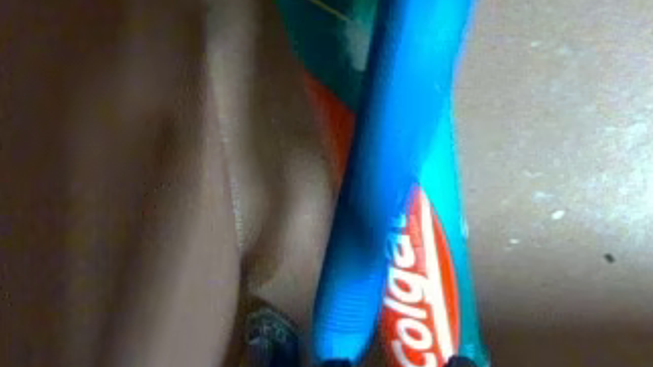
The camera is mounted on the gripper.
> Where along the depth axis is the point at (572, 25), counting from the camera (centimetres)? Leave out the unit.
11.0
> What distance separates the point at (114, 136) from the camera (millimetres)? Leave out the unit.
90
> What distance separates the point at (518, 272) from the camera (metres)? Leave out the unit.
0.141
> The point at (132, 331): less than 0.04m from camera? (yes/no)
No
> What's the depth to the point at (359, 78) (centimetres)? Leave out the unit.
10.5
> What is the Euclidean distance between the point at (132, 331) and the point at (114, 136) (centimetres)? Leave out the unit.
2.9
